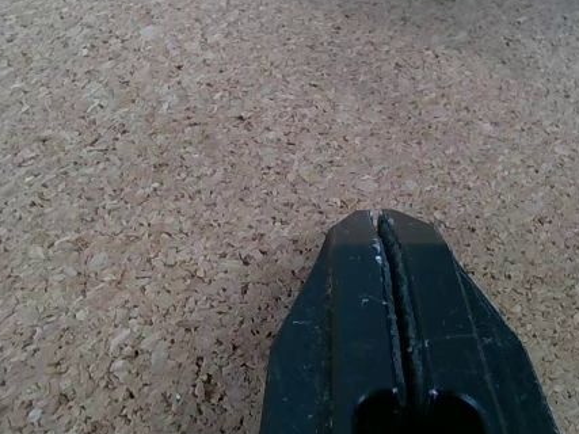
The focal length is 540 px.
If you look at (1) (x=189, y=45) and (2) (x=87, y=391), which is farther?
(1) (x=189, y=45)

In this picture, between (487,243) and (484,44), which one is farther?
(484,44)

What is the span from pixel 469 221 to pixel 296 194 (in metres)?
0.038

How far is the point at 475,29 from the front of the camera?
15.3 centimetres

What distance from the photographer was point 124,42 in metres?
0.132

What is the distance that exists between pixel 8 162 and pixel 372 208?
7.4 centimetres

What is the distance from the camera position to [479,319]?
0.068 metres

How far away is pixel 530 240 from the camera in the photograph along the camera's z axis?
114mm

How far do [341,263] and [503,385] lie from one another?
3.1cm

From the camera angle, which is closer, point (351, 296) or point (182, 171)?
point (351, 296)

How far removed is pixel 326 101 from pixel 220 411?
2.95 inches

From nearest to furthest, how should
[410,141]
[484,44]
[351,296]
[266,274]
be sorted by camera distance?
[351,296], [266,274], [410,141], [484,44]

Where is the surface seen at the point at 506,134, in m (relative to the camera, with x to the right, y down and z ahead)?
(0.055, -0.021, 0.130)

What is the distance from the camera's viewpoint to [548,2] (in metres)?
0.166

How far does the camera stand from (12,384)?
88 millimetres

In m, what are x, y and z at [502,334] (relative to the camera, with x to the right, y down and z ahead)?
(0.027, 0.015, 0.067)

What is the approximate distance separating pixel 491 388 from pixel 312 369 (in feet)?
0.070

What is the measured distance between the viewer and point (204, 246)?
0.104 metres

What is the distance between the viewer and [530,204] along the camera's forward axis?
11.9 centimetres

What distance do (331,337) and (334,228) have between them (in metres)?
0.030

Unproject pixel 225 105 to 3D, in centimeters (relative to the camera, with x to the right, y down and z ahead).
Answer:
(-1.5, -2.6, 12.4)

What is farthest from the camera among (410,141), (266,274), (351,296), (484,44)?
(484,44)

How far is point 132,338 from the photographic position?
0.306ft
